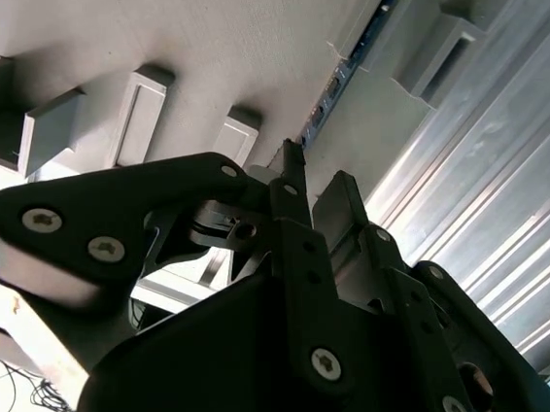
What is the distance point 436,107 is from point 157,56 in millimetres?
132

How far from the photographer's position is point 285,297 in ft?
0.25

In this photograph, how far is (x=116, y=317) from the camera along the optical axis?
72mm

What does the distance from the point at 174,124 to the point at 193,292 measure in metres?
0.13

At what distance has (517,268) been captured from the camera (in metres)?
0.25

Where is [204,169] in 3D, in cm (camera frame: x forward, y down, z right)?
(10.8, -1.0, -2.0)

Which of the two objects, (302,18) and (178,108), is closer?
(302,18)

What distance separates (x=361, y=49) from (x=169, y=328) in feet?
0.45

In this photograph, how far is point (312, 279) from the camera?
8.4 cm

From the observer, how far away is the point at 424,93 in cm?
17.0

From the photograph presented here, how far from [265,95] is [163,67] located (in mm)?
51

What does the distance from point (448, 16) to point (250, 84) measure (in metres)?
0.09

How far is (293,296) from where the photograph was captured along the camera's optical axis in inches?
2.96

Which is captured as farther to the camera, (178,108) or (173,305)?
(173,305)

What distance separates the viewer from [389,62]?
0.595ft

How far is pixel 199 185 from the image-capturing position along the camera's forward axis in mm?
101

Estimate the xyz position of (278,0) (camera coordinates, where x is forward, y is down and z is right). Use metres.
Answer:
(0.169, -0.091, 0.002)

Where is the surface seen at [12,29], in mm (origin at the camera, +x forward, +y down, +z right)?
(182, -83, -124)

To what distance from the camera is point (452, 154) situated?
0.21 metres

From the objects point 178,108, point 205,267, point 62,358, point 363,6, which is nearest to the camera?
point 62,358

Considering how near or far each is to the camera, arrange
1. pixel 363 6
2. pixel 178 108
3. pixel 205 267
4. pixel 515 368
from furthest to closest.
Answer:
pixel 205 267, pixel 178 108, pixel 363 6, pixel 515 368

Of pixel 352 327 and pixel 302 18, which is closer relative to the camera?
pixel 352 327

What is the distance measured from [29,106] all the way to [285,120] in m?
0.13
